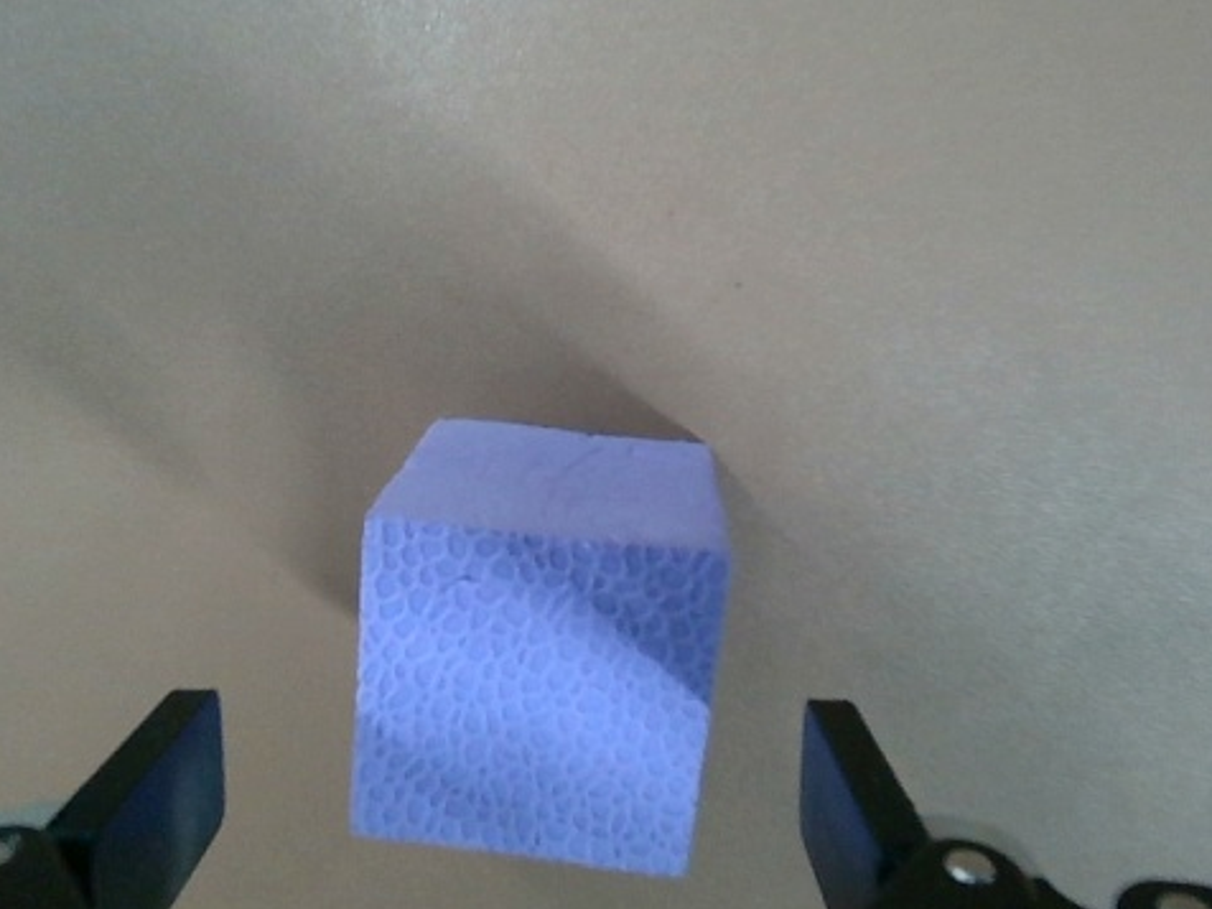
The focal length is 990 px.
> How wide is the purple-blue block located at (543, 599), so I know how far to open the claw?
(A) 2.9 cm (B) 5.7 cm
(B)
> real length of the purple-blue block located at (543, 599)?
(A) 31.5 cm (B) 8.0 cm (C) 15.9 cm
(B)
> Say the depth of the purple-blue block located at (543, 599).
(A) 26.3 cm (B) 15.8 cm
(B)
